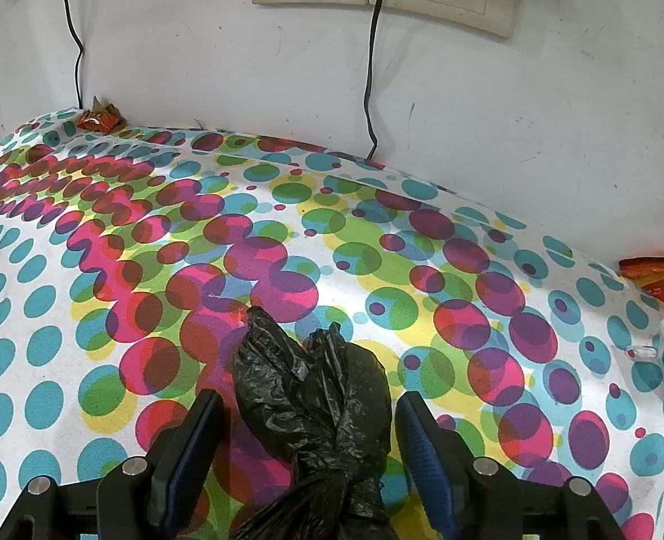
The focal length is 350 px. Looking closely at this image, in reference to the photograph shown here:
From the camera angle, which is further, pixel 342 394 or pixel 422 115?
pixel 422 115

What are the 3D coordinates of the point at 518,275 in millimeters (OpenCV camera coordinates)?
(105, 1, 175)

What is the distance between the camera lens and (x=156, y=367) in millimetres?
125

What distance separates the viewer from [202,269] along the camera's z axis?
0.164 m

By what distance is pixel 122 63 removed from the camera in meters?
0.264

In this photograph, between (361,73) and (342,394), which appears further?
(361,73)

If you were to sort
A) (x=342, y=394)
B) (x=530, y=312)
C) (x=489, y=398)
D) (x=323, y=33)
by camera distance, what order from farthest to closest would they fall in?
1. (x=323, y=33)
2. (x=530, y=312)
3. (x=489, y=398)
4. (x=342, y=394)

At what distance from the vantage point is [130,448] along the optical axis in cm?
9.9

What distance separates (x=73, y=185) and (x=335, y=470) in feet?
0.957

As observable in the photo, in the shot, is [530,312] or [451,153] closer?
[530,312]

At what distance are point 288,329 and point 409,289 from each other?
61mm

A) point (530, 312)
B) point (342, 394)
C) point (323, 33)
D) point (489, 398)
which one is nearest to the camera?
point (342, 394)

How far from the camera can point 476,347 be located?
0.464 feet

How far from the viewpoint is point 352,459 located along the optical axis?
83 mm

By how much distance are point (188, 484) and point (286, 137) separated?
25.1 centimetres

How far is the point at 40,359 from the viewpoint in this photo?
0.119 m

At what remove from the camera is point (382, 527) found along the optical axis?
6.4cm

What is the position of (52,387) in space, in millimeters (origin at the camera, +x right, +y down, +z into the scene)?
(-124, 48, 111)

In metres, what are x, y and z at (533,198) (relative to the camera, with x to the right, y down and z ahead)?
(0.136, -0.052, 0.204)

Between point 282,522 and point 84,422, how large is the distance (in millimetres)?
97

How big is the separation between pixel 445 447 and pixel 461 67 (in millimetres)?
199

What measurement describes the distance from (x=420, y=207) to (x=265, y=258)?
10.1 cm

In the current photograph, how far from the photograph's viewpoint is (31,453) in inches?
3.43
